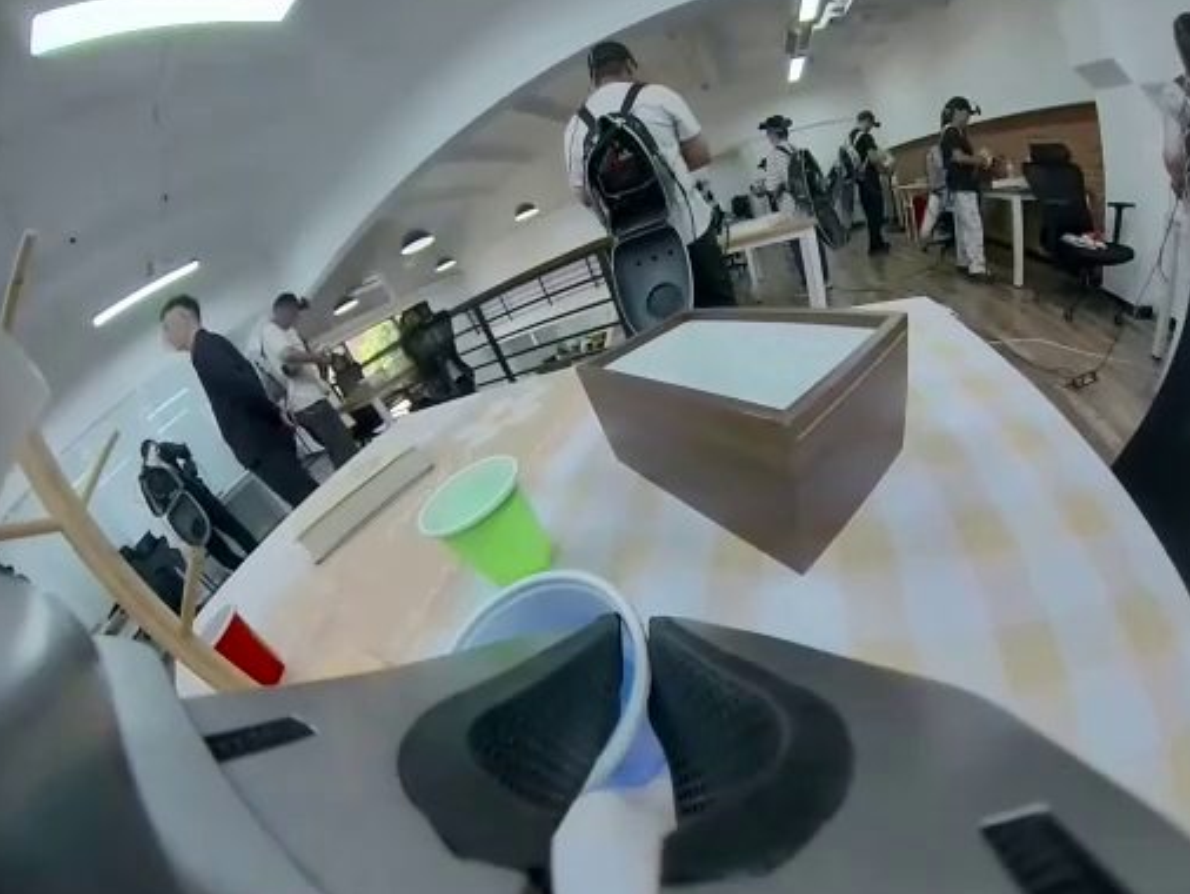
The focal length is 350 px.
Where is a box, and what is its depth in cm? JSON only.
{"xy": [770, 419], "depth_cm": 13.4}
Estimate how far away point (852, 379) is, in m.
0.146
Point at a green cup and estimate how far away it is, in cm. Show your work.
Position in the image: (492, 546)
Edge pixels: (445, 542), (529, 507)
Apparent size = √((529 − 445)² + (542 − 507)²) = 91 px
True size ≈ 5.5 cm
Distance from the camera = focal length × true size ÷ apparent size = 350 × 5.5 ÷ 91 = 21.2 cm
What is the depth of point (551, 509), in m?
0.299
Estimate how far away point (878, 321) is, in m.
0.168
